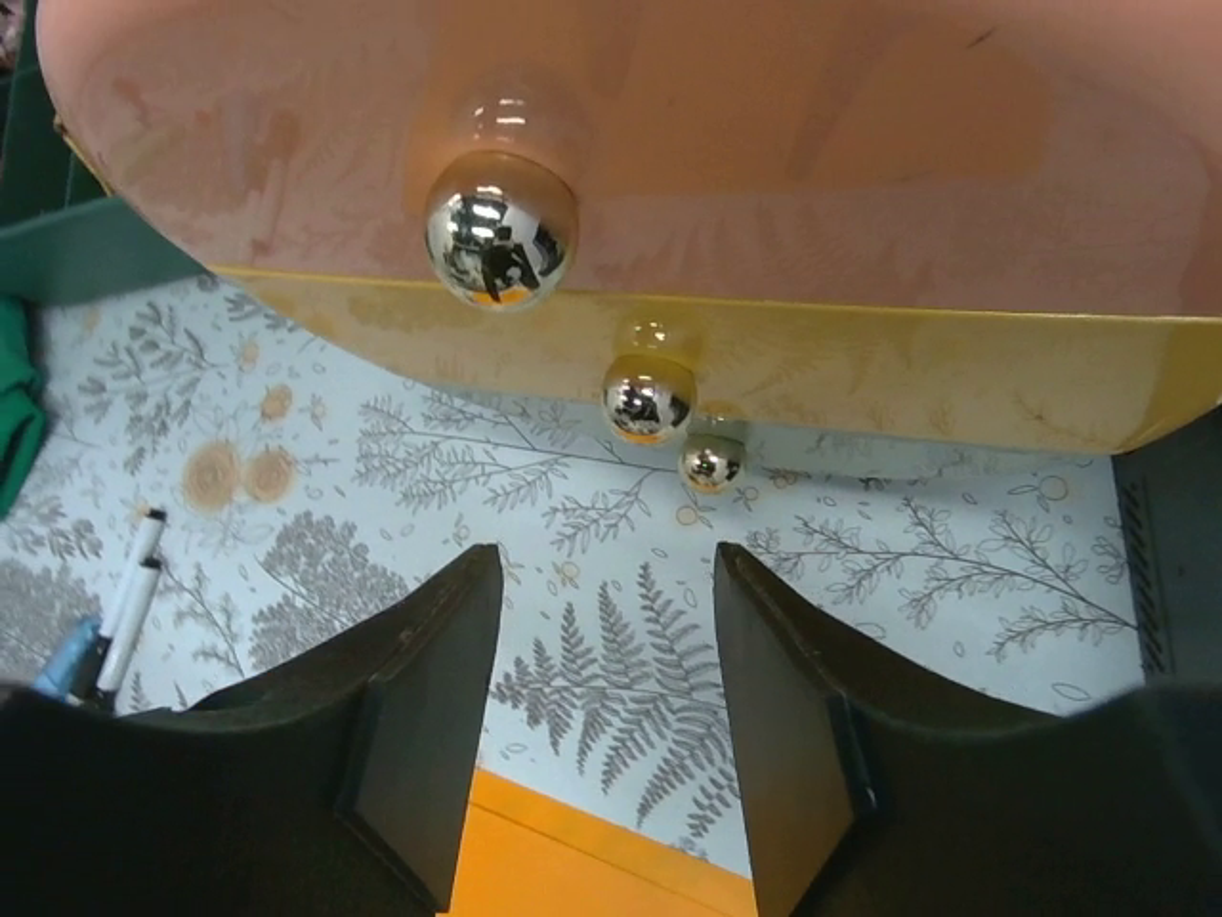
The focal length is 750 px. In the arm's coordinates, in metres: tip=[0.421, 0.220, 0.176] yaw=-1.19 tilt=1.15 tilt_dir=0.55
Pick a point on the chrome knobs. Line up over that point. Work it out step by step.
Chrome knobs: at (501, 230)
Spot straight below the gripper: (750, 609)
Gap right in the picture ≈ 0.007 m, after correcting for the viewing angle (in raw pixels, the point is left of the landing spot)
Gap up in the picture ≈ 0.038 m
Picture right, in the arm's axes = (cos(yaw), sin(yaw)) = (cos(-1.19), sin(-1.19)) = (0.372, -0.928)
Picture up, in the arm's axes = (-sin(yaw), cos(yaw)) = (0.928, 0.372)
Move = gap right × picture right + gap up × picture up = 0.007 × (0.372, -0.928) + 0.038 × (0.928, 0.372) = (0.038, 0.008) m
Target = tip + move = (0.421, 0.220) + (0.038, 0.008) = (0.459, 0.228) m
Distance to move = √(0.038² + 0.008²) = 0.039 m
Lined up before moving (within 0.02 m)? 0.039 ≥ 0.02, so no
